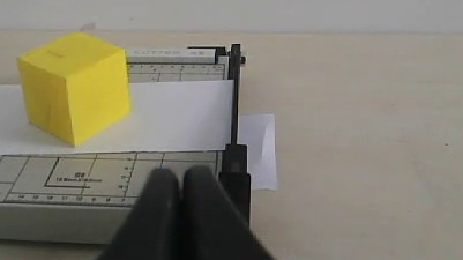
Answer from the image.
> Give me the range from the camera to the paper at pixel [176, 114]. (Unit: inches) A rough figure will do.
19
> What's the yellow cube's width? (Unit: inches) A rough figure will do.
3
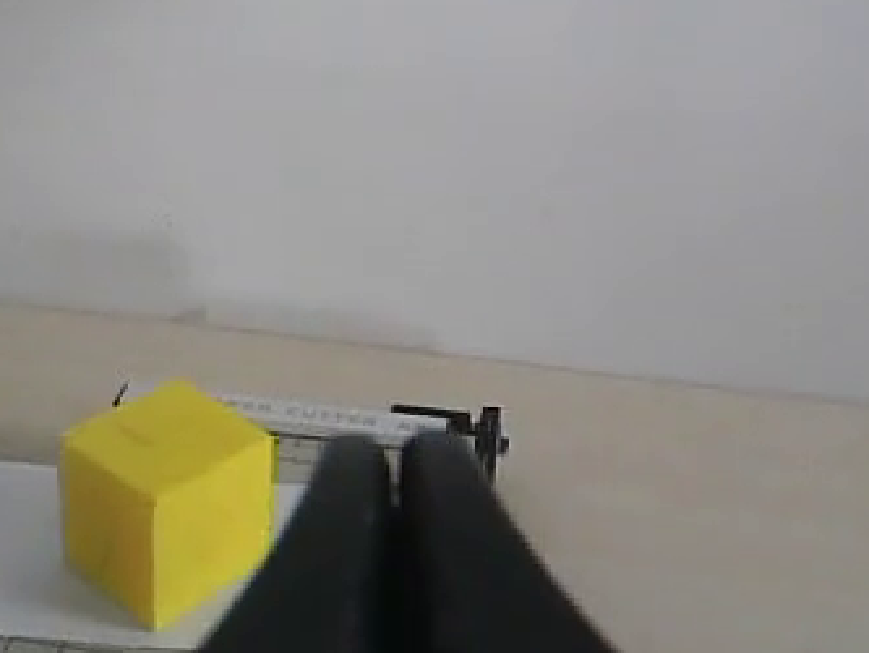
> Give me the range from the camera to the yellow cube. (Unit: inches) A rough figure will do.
19
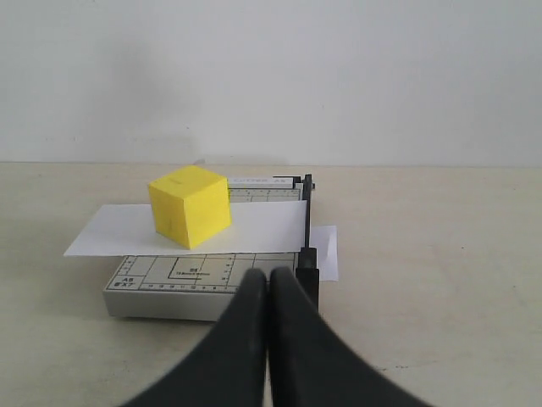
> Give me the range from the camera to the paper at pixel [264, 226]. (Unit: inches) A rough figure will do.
18
